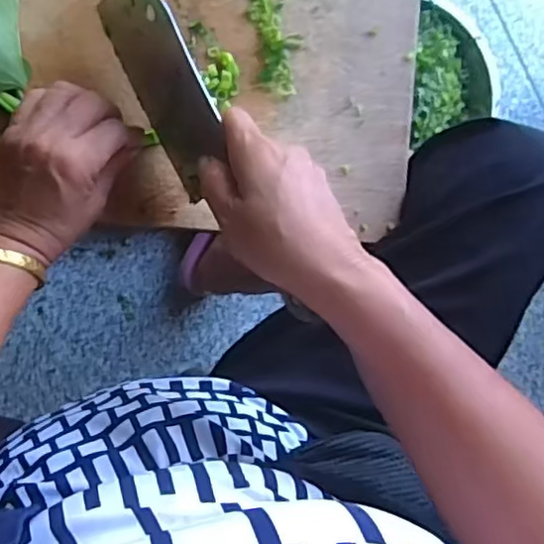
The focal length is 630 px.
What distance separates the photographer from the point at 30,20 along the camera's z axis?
402 mm

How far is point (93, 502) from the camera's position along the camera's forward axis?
287 millimetres

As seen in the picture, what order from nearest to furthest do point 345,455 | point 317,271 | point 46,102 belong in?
point 317,271 → point 46,102 → point 345,455

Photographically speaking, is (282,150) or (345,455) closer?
(282,150)

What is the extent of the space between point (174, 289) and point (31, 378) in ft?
0.734

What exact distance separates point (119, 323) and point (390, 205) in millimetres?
443

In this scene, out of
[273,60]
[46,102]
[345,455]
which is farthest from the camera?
[273,60]

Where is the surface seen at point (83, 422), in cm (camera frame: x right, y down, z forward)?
(-12.1, 9.7, 38.7)

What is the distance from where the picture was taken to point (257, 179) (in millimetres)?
332

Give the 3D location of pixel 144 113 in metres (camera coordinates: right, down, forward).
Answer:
(-0.090, -0.109, 0.428)

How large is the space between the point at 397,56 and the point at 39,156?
0.292 m

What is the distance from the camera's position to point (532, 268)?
0.495m

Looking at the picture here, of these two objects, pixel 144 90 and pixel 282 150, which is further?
pixel 144 90

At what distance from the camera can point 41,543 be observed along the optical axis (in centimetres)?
27.1

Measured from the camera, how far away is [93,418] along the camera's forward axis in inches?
15.25

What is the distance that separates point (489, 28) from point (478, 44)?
116 mm

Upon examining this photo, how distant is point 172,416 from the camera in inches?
15.13

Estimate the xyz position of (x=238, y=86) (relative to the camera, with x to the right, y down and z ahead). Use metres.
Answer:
(-0.027, -0.132, 0.459)

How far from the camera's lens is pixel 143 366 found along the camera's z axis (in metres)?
0.823

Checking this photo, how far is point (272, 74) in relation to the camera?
1.530ft

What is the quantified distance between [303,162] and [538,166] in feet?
0.676

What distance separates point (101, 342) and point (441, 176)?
49.4 centimetres
